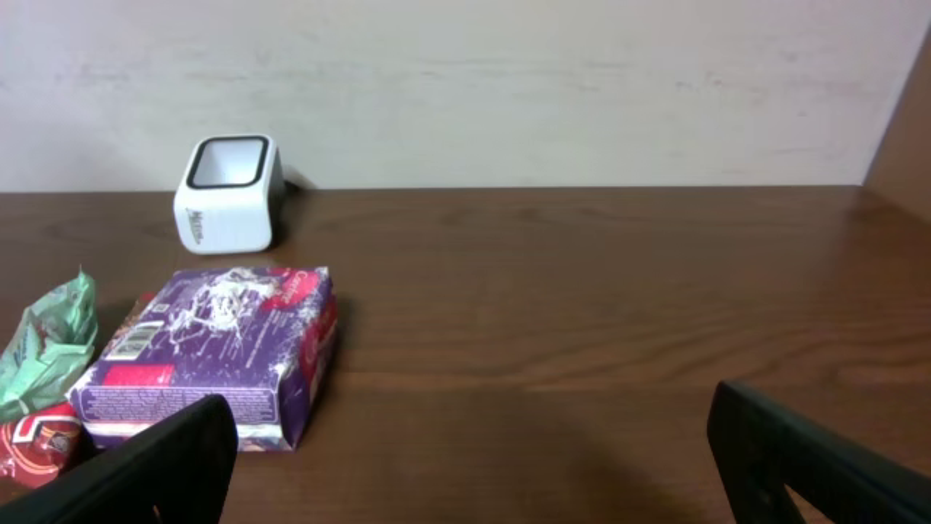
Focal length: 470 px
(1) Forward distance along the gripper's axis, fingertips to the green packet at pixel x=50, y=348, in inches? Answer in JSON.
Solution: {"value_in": 6.7}
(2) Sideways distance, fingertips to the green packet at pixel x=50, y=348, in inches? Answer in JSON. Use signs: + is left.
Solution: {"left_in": 10.2}
